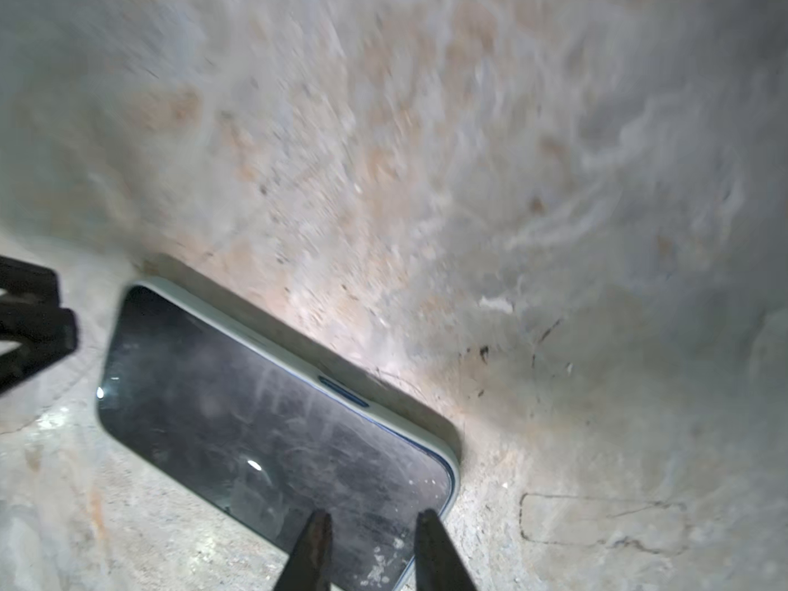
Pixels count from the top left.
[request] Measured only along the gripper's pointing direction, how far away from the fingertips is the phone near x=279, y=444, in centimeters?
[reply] I'd say 5.1 centimeters.
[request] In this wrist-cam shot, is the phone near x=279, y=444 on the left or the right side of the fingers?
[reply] Confirmed: left.
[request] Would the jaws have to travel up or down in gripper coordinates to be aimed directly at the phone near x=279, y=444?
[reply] It's down in the gripper's frame.
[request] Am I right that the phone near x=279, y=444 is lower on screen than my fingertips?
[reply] No.
